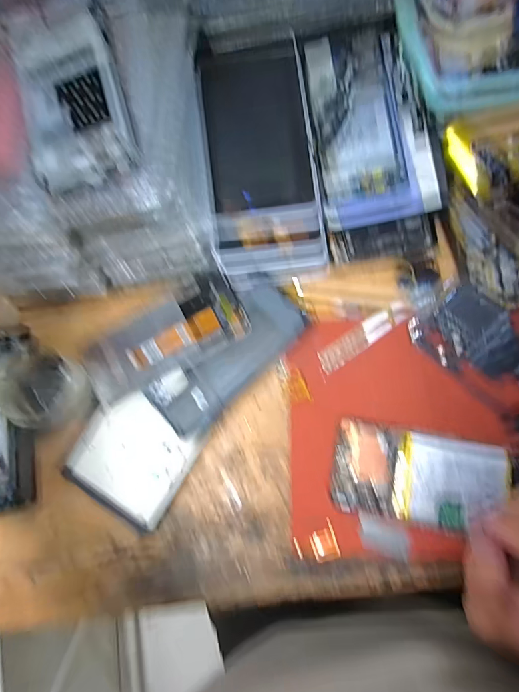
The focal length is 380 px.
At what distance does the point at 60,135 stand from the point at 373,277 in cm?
27.8

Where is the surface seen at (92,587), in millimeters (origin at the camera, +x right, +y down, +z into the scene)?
(-146, 210, 330)

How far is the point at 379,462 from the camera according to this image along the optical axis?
317 millimetres

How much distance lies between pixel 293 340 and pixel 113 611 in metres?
0.281

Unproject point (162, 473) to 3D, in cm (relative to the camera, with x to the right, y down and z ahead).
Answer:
(-8.7, 11.4, 33.8)

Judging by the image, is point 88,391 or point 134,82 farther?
point 88,391

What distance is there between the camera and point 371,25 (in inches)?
13.22

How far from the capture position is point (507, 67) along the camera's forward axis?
0.357 m

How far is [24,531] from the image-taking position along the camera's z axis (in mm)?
345

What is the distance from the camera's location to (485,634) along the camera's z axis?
0.797ft

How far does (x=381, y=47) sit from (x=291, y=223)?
0.583ft

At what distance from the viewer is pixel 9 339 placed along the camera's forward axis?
1.233 feet

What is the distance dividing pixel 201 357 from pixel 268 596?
0.688ft

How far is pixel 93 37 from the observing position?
0.849 feet

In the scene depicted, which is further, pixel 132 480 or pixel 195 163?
pixel 132 480

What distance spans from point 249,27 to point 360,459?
385mm

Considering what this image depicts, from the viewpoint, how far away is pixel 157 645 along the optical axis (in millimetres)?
940

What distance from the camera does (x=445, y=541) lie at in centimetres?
30.0

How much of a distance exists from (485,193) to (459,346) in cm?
14.2

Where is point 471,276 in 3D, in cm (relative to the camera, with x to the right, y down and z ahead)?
(19.5, -6.4, 34.7)
